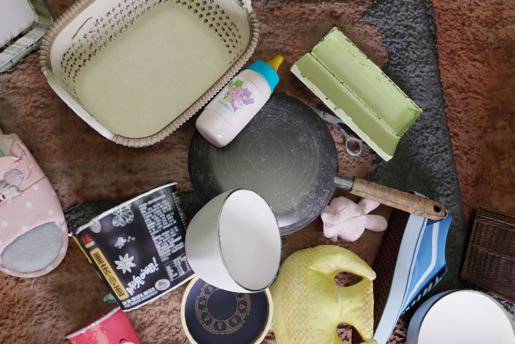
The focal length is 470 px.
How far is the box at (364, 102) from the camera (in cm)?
68.7
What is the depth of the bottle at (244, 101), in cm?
59.2
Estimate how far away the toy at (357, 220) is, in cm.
66.3
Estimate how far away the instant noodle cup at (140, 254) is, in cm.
55.6
